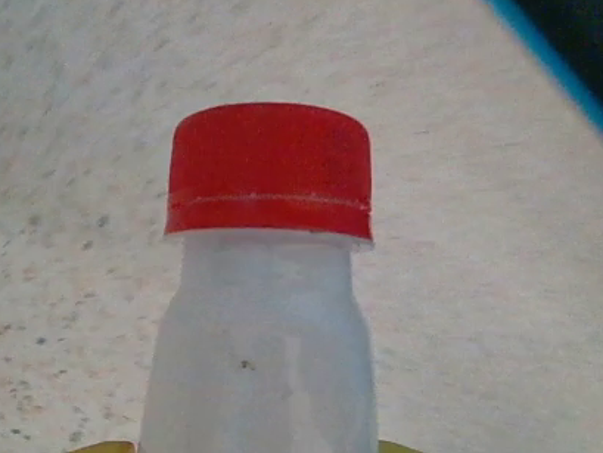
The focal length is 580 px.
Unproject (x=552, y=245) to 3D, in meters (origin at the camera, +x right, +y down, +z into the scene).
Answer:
(0.177, 0.015, 0.431)

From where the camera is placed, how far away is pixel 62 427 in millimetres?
201

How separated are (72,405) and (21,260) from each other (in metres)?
0.058

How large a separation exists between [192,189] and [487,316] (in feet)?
1.081

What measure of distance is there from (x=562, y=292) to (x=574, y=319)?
0.024 meters

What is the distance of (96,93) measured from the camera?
0.748ft

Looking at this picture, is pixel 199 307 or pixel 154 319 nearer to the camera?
pixel 199 307

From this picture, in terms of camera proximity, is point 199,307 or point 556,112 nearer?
point 199,307

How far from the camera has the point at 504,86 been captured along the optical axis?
418 mm

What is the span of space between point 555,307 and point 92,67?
1.144ft

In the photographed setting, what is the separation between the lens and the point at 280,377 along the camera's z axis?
0.069m

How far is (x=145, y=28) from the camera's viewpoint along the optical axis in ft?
0.808

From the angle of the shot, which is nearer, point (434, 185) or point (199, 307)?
point (199, 307)

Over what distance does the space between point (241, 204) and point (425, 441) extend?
28.9 centimetres

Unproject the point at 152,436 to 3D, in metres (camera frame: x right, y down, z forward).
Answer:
(-0.020, 0.028, 0.072)

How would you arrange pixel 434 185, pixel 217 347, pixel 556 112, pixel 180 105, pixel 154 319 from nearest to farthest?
pixel 217 347, pixel 154 319, pixel 180 105, pixel 434 185, pixel 556 112

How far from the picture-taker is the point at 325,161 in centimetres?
7.7

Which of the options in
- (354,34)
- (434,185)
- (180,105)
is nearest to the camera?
(180,105)

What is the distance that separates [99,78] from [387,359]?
0.660 feet

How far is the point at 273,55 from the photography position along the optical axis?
0.290 m

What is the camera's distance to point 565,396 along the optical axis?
1.373 ft

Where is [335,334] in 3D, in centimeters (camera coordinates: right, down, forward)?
(0.4, 1.4, 7.4)

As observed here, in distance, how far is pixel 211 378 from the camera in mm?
69
